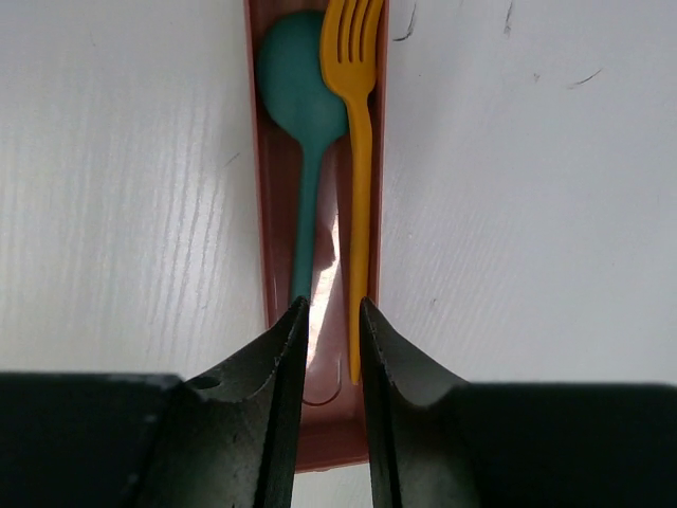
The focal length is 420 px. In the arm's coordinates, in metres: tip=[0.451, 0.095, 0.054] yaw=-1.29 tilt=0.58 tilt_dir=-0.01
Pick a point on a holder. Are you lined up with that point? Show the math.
Holder: at (273, 233)
Going straight down, the gripper lands at: (319, 271)
Error right in the image ~ -0.020 m
Error up in the image ~ 0.017 m
Image right, in the arm's axes = (cos(yaw), sin(yaw)) = (cos(-1.29), sin(-1.29)) = (0.277, -0.961)
Image up, in the arm's axes = (-sin(yaw), cos(yaw)) = (0.961, 0.277)
Move = error right * image right + error up * image up = -0.020 * (0.277, -0.961) + 0.017 * (0.961, 0.277) = (0.011, 0.024) m
Target = tip + move = (0.451, 0.095) + (0.011, 0.024) = (0.462, 0.119) m
Distance to move = sqrt(0.011**2 + 0.024**2) = 0.026 m
Lined up (within 0.02 m)? 0.026 >= 0.02, so no
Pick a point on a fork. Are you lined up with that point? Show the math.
Fork: at (361, 191)
Going straight down, the gripper lands at: (319, 271)
Error right in the image ~ 0.014 m
Error up in the image ~ 0.037 m
Image right, in the arm's axes = (cos(yaw), sin(yaw)) = (cos(-1.29), sin(-1.29)) = (0.277, -0.961)
Image up, in the arm's axes = (-sin(yaw), cos(yaw)) = (0.961, 0.277)
Move = error right * image right + error up * image up = 0.014 * (0.277, -0.961) + 0.037 * (0.961, 0.277) = (0.039, -0.003) m
Target = tip + move = (0.451, 0.095) + (0.039, -0.003) = (0.490, 0.092) m
Distance to move = sqrt(0.039**2 + (-0.003)**2) = 0.039 m
Lined up (within 0.02 m)? 0.039 >= 0.02, so no
